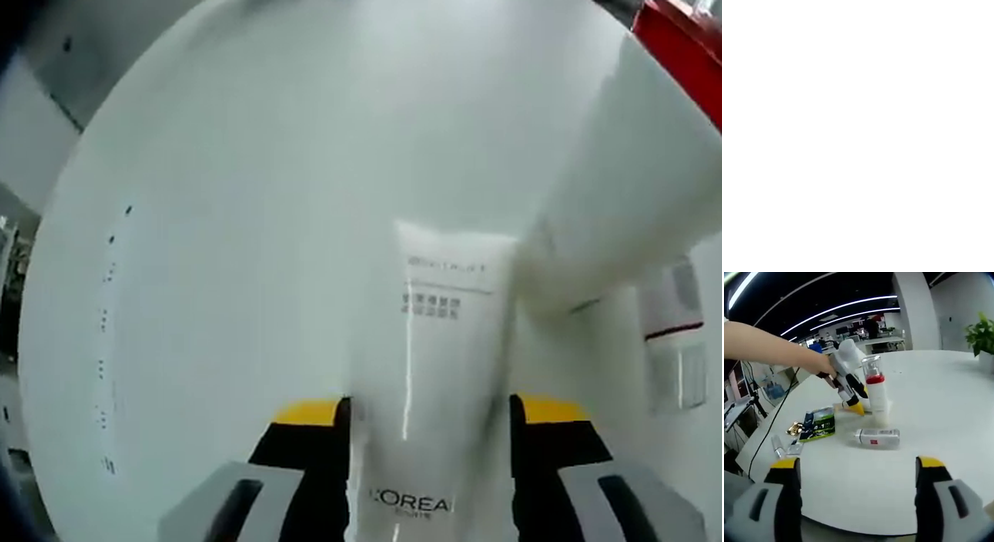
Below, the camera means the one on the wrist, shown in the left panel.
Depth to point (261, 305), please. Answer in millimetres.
157 millimetres
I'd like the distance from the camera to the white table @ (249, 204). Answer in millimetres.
184 millimetres
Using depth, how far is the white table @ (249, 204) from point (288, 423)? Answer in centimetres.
14.0 centimetres
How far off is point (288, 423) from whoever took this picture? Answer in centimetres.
8.9 centimetres
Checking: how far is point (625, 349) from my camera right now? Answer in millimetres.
104 millimetres
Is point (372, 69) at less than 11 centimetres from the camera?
no
